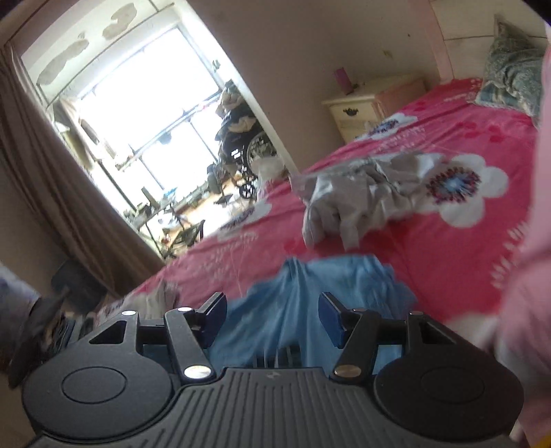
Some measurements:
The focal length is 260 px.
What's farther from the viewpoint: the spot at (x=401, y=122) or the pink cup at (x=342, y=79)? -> The pink cup at (x=342, y=79) is the farther one.
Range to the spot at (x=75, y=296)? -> Depth: 52.4 inches.
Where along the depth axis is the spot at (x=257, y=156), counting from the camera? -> Estimated at 79.6 inches.
